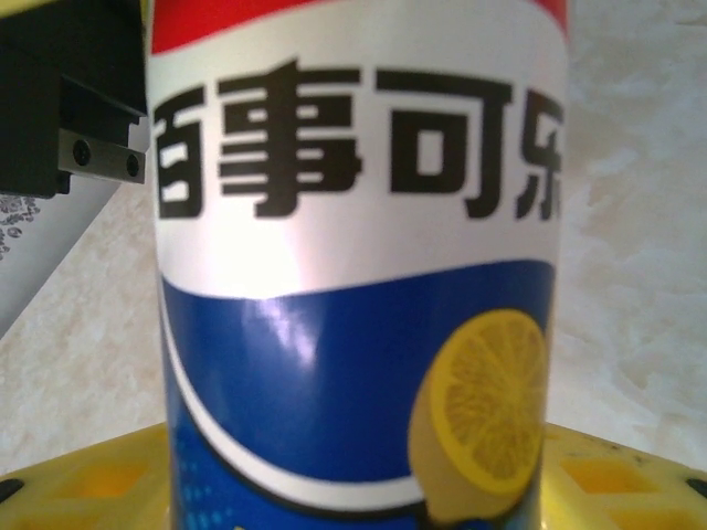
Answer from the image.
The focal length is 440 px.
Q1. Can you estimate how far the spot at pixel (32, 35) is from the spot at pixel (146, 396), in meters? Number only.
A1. 0.321

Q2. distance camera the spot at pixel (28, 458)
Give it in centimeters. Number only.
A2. 38.9

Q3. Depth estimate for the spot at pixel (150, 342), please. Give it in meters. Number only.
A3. 0.377

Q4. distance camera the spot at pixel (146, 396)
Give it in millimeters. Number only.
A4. 349

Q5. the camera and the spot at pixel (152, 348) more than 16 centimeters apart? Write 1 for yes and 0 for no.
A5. 1

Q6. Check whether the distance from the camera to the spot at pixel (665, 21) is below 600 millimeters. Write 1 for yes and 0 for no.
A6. 1

